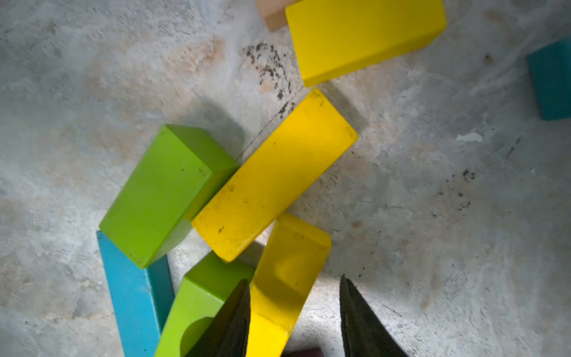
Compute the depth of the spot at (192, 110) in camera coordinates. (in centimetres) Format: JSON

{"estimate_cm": 11.4}

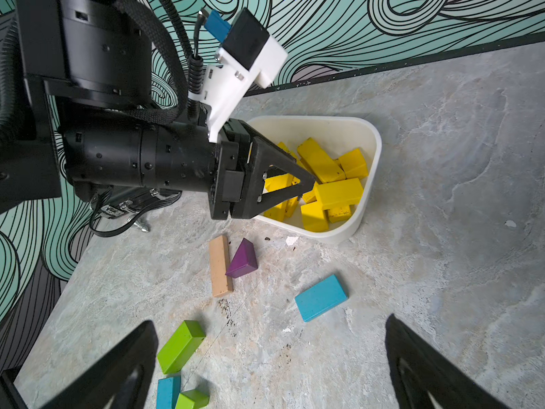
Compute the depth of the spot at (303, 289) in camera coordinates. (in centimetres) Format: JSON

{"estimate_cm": 31.2}

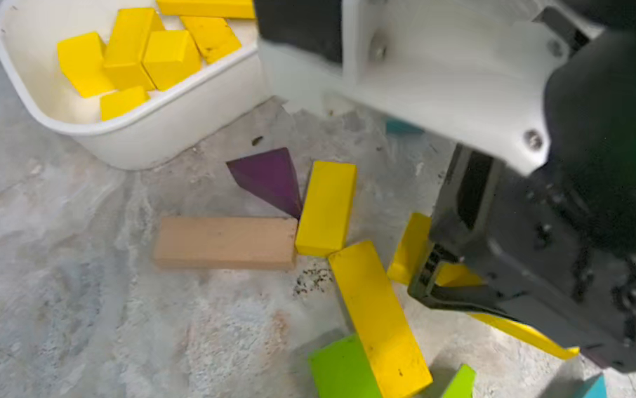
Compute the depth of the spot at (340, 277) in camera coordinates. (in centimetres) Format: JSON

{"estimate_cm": 29.3}

